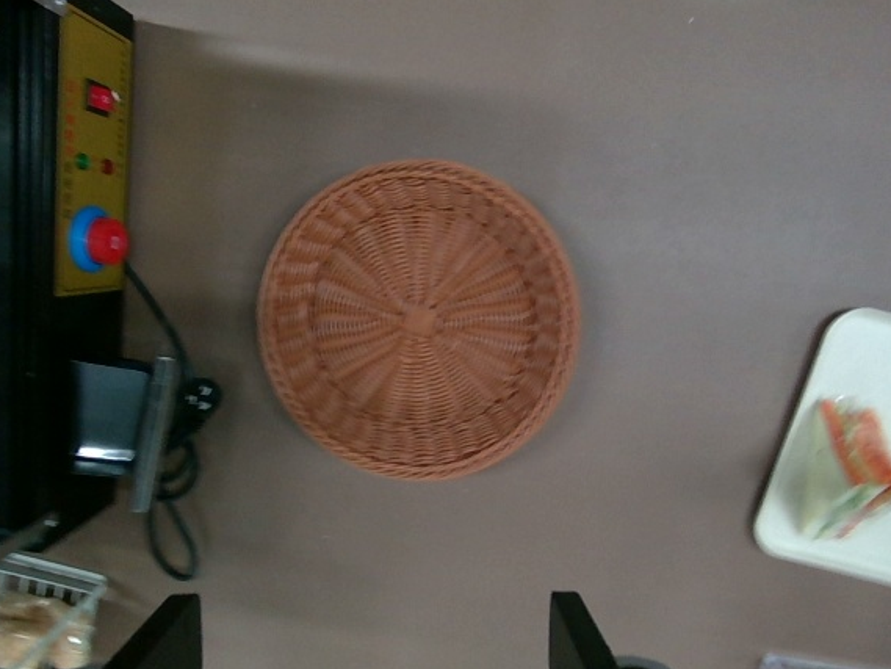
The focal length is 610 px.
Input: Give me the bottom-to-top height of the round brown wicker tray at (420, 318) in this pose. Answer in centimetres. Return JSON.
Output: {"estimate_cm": 5.4}
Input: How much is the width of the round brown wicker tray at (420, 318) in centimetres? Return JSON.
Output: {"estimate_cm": 29.0}
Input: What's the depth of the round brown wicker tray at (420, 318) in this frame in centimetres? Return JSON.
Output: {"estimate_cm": 58.2}
